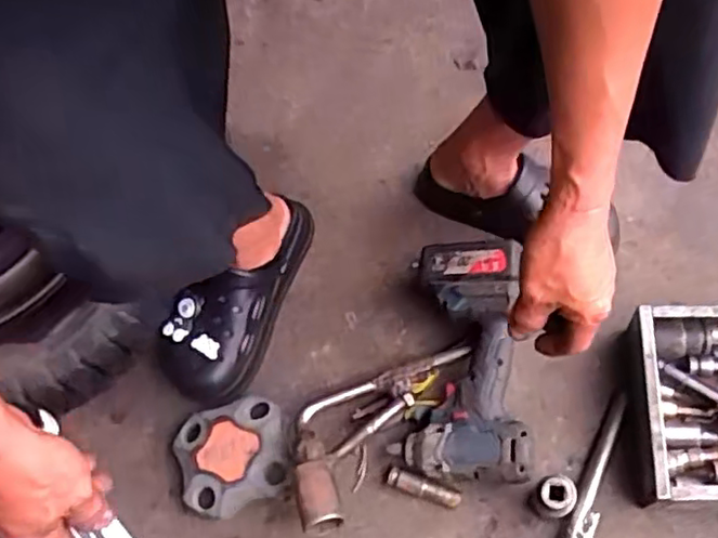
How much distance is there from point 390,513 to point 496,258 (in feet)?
0.944

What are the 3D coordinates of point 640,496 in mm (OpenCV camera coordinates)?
(303, 245, 682)

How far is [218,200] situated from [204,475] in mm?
317

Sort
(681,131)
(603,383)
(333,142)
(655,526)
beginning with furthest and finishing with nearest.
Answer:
(333,142), (603,383), (655,526), (681,131)

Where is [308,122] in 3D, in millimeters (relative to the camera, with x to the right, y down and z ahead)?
(-58, -187, 932)

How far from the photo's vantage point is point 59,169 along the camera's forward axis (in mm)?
433

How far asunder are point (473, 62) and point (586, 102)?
0.563m

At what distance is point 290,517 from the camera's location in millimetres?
723

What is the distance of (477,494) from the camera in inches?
26.56

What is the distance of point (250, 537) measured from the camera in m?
0.720

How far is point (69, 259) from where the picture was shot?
474mm

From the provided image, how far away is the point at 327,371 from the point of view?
773 millimetres

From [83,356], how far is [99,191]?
0.324m

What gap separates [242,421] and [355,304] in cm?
18.1

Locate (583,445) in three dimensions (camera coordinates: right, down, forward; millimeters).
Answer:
(242, 191, 699)

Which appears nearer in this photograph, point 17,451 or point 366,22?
point 17,451

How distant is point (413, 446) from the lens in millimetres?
687

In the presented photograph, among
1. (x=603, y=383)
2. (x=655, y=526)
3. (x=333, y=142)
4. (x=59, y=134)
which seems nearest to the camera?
(x=59, y=134)

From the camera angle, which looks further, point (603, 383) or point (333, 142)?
point (333, 142)

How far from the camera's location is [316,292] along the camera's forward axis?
826mm

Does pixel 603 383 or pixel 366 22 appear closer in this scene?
pixel 603 383

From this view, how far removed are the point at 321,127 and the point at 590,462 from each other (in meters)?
0.542

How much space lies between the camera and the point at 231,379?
2.468 ft
